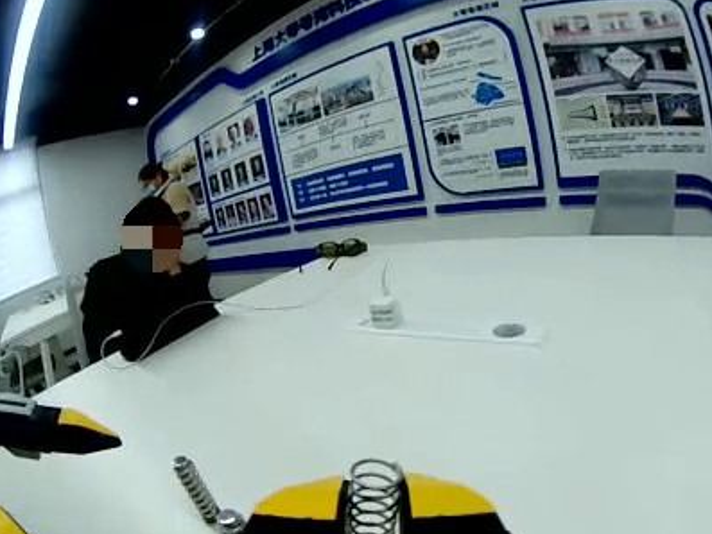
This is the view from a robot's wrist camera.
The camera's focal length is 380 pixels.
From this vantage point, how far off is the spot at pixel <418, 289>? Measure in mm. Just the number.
670

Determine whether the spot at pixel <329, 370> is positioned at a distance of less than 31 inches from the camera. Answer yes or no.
Yes.

